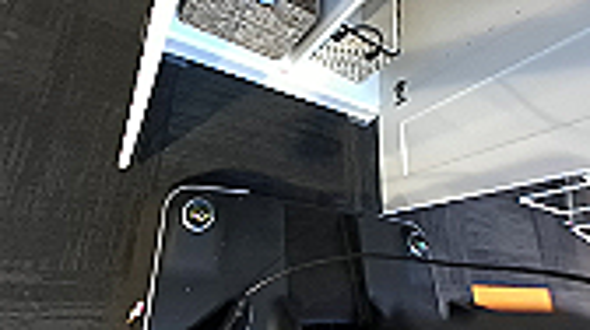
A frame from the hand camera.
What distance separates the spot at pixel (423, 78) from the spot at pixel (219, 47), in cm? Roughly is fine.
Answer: 59 centimeters.
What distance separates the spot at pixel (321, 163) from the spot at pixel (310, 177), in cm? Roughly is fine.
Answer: 7 centimeters.
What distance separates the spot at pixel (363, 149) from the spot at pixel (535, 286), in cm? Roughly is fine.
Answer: 116 centimeters.
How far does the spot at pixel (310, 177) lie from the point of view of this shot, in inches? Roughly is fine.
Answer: 40 inches.
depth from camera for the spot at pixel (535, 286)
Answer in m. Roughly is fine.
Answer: 1.50 meters.
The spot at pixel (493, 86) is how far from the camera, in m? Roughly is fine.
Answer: 0.73 meters.
